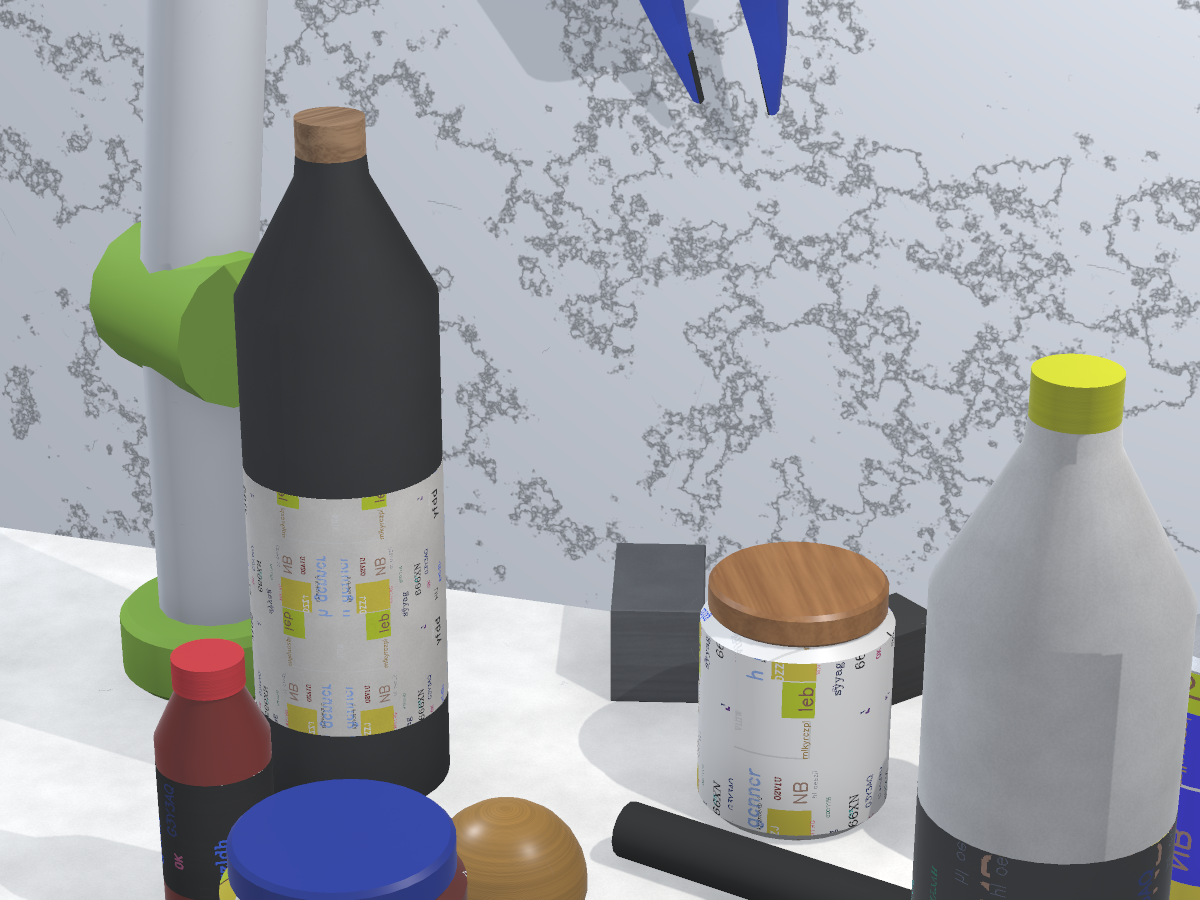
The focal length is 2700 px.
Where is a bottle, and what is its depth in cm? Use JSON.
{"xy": [344, 476], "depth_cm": 114.6}
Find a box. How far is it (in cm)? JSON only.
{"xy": [656, 622], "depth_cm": 129.1}
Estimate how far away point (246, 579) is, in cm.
130.5
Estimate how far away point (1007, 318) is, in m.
1.499
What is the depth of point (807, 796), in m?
1.175
